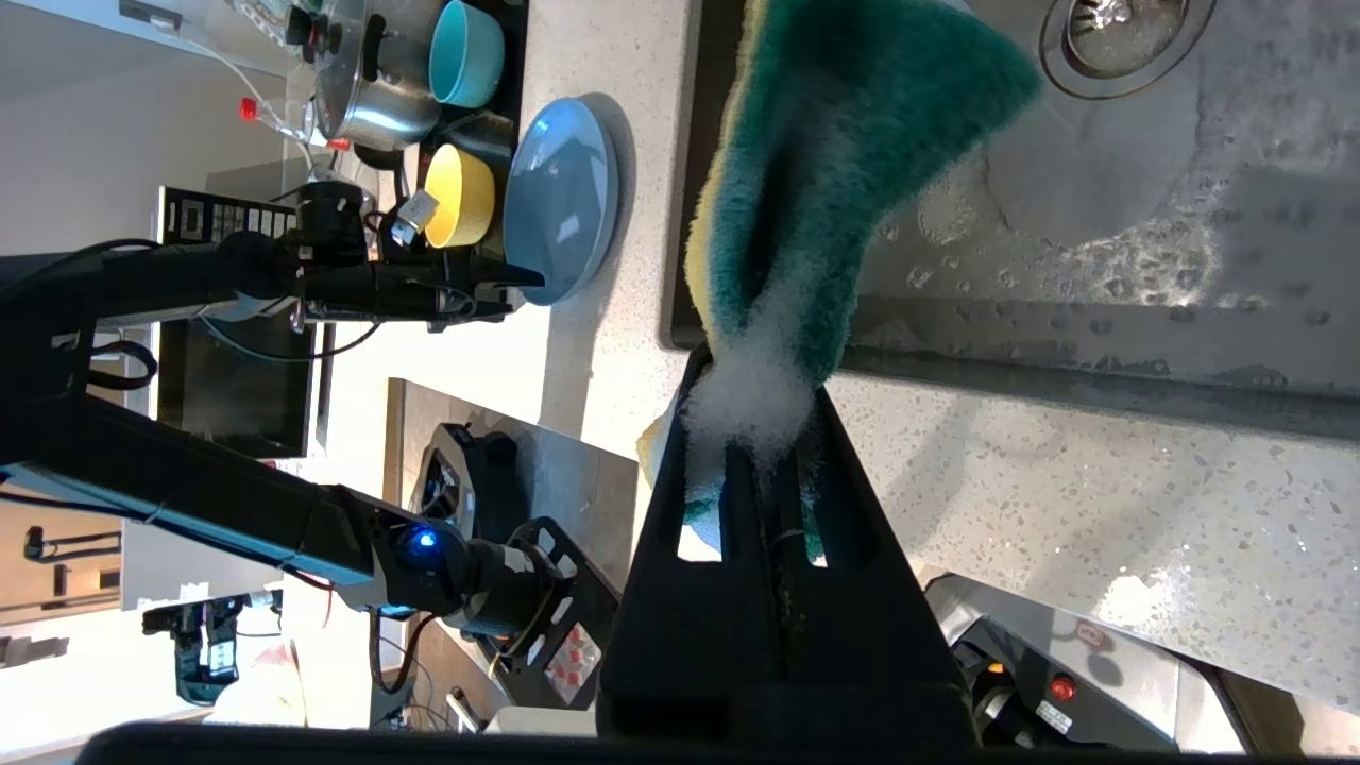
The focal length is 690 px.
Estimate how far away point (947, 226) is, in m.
0.610
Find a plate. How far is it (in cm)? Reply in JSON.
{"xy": [564, 168], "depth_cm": 70.6}
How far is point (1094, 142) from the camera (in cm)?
52.0
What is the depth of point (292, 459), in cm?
140.0
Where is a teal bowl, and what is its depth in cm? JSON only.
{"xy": [470, 38], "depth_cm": 77.5}
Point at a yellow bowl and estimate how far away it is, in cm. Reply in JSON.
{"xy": [460, 184], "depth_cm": 80.2}
